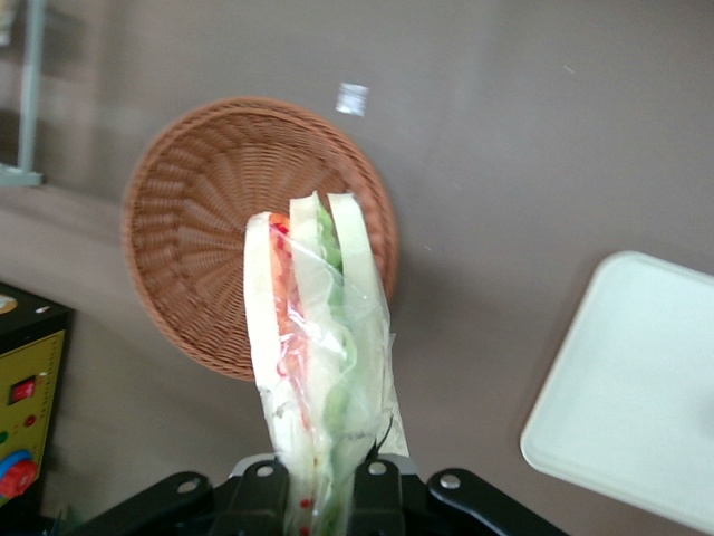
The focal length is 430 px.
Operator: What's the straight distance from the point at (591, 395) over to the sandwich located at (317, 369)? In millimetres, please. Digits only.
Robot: 449
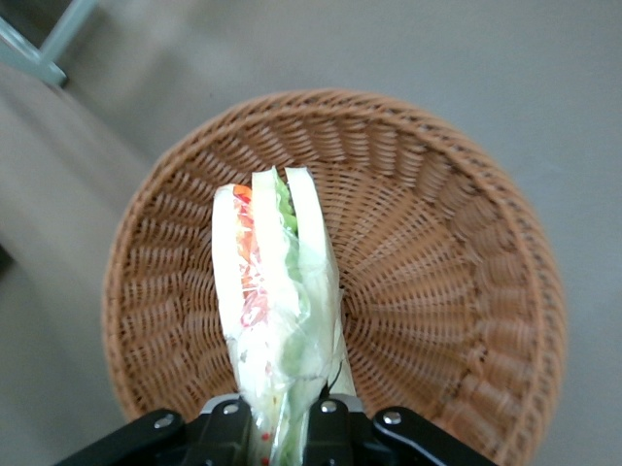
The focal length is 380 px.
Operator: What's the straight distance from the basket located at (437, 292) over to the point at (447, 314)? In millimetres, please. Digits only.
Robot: 16
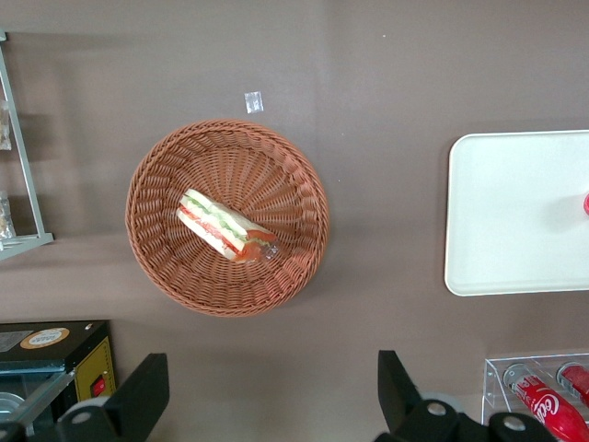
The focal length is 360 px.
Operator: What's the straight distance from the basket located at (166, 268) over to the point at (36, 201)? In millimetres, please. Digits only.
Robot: 227
